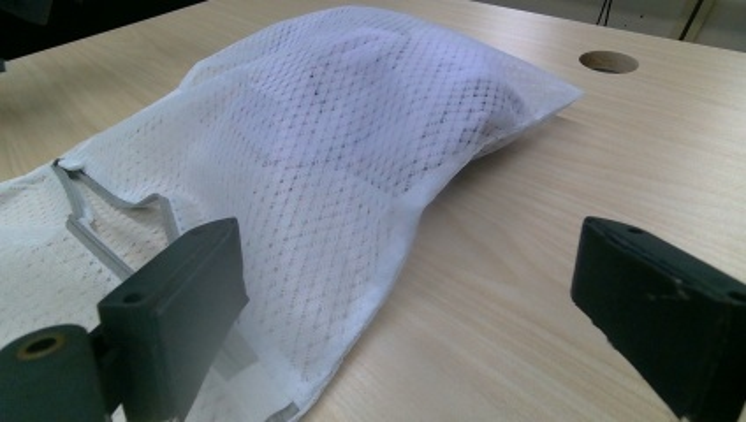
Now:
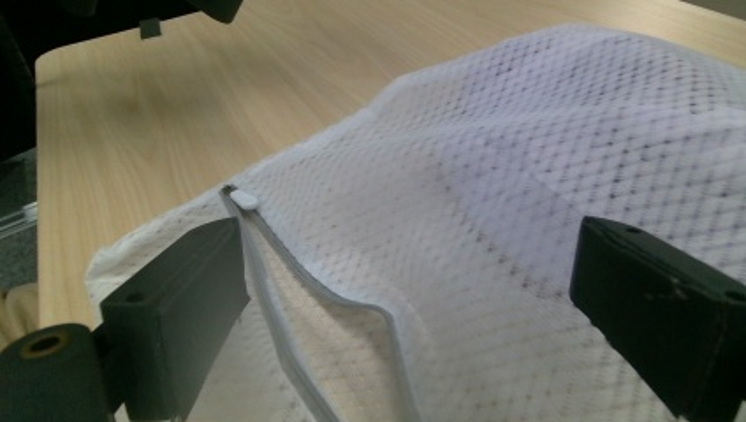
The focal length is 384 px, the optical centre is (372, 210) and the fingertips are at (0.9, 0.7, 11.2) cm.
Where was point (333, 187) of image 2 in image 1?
[141, 140]
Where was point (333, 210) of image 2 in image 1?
[139, 153]
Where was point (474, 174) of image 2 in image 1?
[233, 102]
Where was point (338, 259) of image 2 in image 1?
[143, 184]
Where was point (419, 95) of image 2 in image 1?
[213, 71]
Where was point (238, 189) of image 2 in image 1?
[65, 159]
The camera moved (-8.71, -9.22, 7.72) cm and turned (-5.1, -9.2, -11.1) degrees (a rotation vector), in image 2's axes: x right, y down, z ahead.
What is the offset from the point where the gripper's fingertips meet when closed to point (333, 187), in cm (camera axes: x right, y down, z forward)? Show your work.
Same point in image 1: (141, 140)
Lens distortion: small
Corrected for the turn = (141, 140) rotated by (5.1, 9.2, 11.1) degrees = (233, 75)
Shift in y = 75 − 187 = -112 px
Pixels from centre = 75 − 210 = -135 px
Depth = (focal length × move down − pixels from centre × move ahead) ÷ shift = (384 × (-9.22) − (-135) × 7.72) ÷ (-112) = (-3540.48 − (-1042.2)) ÷ (-112) = -2498.28 ÷ (-112) = 22.3 cm
Right of the camera = (x − centre x) × depth ÷ focal length = (333 − 372) × 22.3 ÷ 384 = -2.3 cm
Down from the camera = (y − centre y) × depth ÷ focal length = (187 − 210) × 22.3 ÷ 384 = -1.3 cm
From the fingertips = (right, down, depth) − fingertips = (-2.3, -1.3, 22.3) − (0.9, 0.7, 11.2) = (-3.2, -2.0, 11.1) cm
Between the fingers? no
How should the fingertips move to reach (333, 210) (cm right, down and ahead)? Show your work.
Same point in image 1: (139, 153)
Lens distortion: small
Corrected for the turn = (139, 153) rotated by (5.1, 9.2, 11.1) degrees = (229, 87)
Shift in y = 87 − 210 = -123 px
Pixels from centre = 87 − 210 = -123 px
Depth = (focal length × move down − pixels from centre × move ahead) ÷ shift = (384 × (-9.22) − (-123) × 7.72) ÷ (-123) = (-3540.48 − (-949.56)) ÷ (-123) = -2590.92 ÷ (-123) = 21.1 cm
Right of the camera = (x − centre x) × depth ÷ focal length = (333 − 372) × 21.1 ÷ 384 = -2.1 cm
Down from the camera = (y − centre y) × depth ÷ focal length = (210 − 210) × 21.1 ÷ 384 = 0.0 cm
From the fingertips = (right, down, depth) − fingertips = (-2.1, 0.0, 21.1) − (0.9, 0.7, 11.2) = (-3.0, -0.7, 9.9) cm
Between the fingers? no
